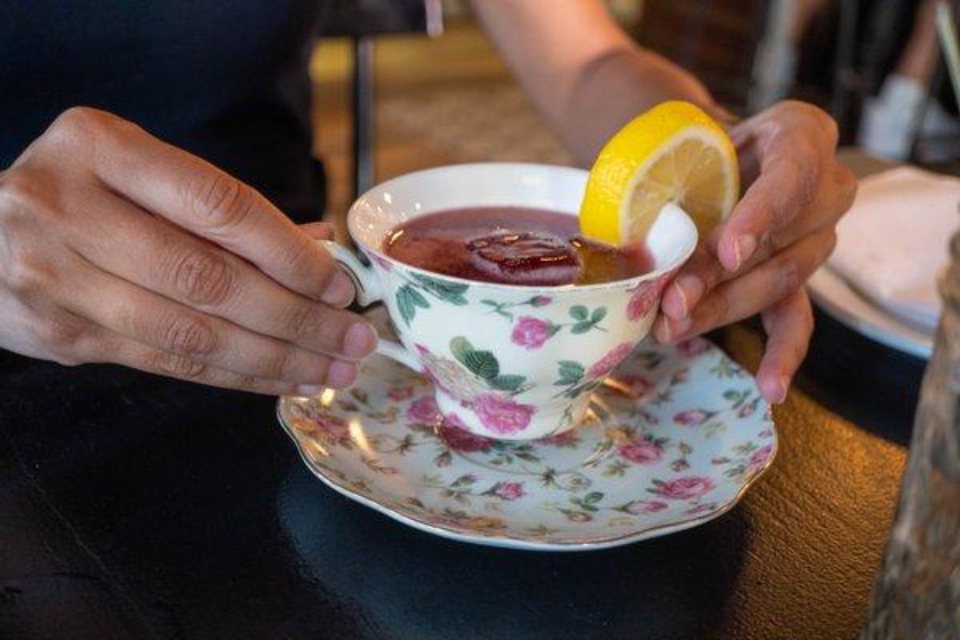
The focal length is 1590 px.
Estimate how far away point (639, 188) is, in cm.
45.6
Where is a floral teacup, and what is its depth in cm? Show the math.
Position in the image: (506, 324)
Opposite edges: (327, 244), (628, 352)
Apparent size = √((628 - 327)² + (352 - 244)²) = 320 px
True size ≈ 8.8 cm
Depth = focal length · true size / apparent size = 1590 · 8.8 / 320 = 43.7 cm
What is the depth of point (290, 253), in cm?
41.9
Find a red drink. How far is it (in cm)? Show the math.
Position in the image: (512, 248)
Opposite edges: (391, 236), (650, 261)
Apparent size = √((650 - 391)² + (261 - 236)²) = 260 px
True size ≈ 7.4 cm
Depth = focal length · true size / apparent size = 1590 · 7.4 / 260 = 45.3 cm
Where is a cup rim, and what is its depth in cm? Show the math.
Position in the image: (495, 284)
Opposite edges: (348, 210), (677, 268)
Apparent size = √((677 - 348)² + (268 - 210)²) = 334 px
True size ≈ 8.7 cm
Depth = focal length · true size / apparent size = 1590 · 8.7 / 334 = 41.4 cm
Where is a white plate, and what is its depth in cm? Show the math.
Position in the image: (546, 484)
Opposite edges: (306, 460), (772, 445)
Apparent size = √((772 - 306)² + (460 - 445)²) = 466 px
True size ≈ 13.0 cm
Depth = focal length · true size / apparent size = 1590 · 13.0 / 466 = 44.4 cm
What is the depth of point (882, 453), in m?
0.458
